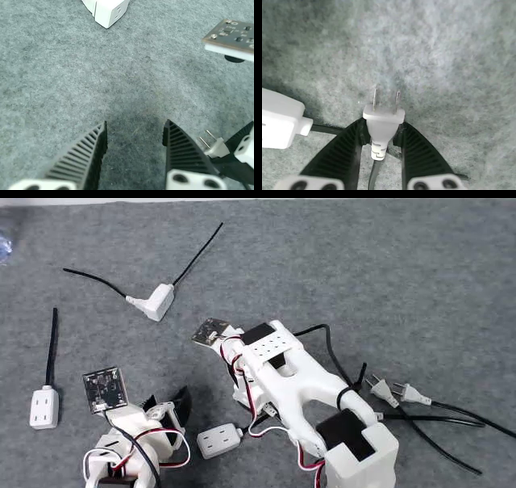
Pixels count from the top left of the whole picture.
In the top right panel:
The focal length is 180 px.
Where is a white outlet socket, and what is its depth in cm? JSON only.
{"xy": [279, 124], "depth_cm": 10.4}
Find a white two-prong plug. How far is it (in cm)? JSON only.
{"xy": [383, 115], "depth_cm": 11.5}
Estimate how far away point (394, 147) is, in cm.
13.8
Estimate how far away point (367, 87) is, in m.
0.114
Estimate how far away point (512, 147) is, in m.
0.132
